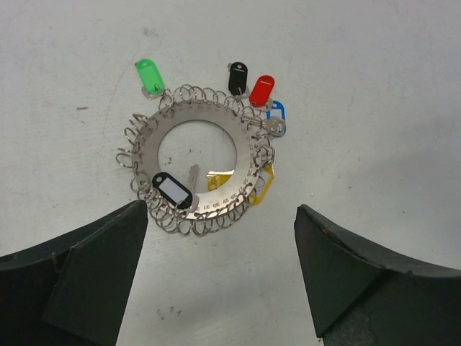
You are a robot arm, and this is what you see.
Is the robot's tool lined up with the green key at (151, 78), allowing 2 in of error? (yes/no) no
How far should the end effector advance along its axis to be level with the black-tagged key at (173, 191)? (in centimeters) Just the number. 9.0
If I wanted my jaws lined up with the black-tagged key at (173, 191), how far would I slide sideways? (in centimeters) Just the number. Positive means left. +5.3
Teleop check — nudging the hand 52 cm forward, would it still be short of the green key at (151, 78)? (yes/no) no
